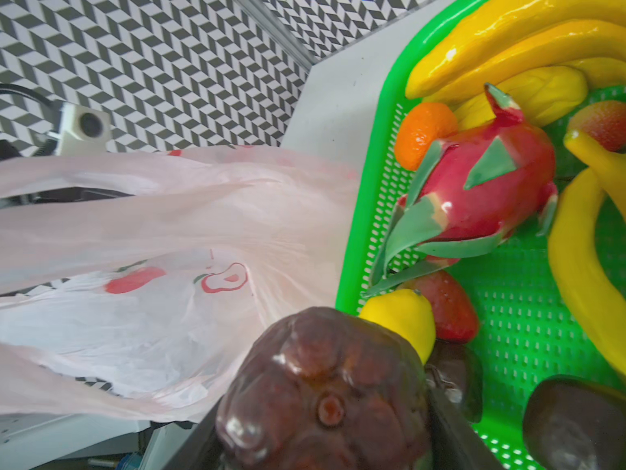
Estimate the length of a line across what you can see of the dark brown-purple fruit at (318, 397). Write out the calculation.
Real size: about 5.5 cm
Endpoints: (224, 397), (426, 397)
Size in the image = 426 - 224 = 202 px
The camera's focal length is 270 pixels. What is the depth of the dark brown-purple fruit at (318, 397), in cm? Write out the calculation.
Distance = focal length * real size / size in the image = 270 * 5.5 / 202 = 7.4 cm
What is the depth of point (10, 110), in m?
0.50
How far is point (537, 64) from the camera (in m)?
0.22
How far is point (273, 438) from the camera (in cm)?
6.3
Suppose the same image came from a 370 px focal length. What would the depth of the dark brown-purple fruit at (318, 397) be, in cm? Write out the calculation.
Distance = focal length * real size / size in the image = 370 * 5.5 / 202 = 10.1 cm
